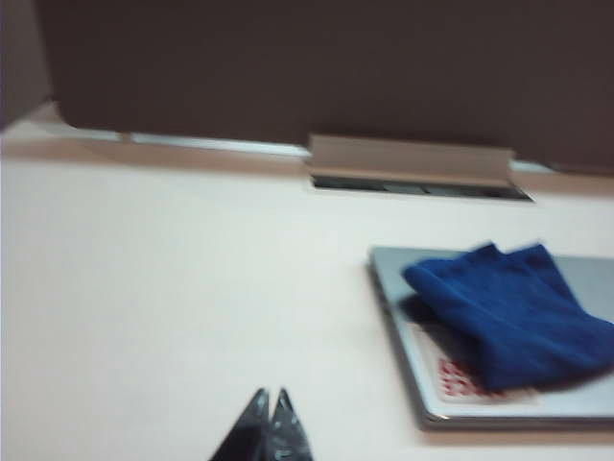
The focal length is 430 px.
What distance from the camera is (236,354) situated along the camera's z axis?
14.81 inches

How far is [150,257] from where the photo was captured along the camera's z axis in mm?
491

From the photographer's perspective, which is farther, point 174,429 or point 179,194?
point 179,194

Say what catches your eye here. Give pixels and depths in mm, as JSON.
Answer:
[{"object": "laptop", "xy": [436, 407], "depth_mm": 326}, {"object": "blue rag", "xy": [514, 308], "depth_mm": 418}]

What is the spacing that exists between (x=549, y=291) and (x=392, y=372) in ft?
0.62

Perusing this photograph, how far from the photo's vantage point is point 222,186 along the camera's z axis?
0.68 m

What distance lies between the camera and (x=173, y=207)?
60.3 centimetres

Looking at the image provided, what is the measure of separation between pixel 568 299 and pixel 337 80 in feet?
1.67

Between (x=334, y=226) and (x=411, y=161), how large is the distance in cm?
26.8

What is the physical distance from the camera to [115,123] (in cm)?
79.3

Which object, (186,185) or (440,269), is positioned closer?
(440,269)

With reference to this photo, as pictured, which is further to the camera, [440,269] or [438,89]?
[438,89]

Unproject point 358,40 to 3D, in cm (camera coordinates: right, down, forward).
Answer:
(7.1, -31.6, 72.4)

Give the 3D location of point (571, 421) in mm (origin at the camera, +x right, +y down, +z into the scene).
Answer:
(197, 146, 336)

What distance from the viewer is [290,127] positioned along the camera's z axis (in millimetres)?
802

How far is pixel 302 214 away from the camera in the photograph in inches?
24.59

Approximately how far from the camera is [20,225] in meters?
0.52

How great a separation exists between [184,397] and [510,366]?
251 mm
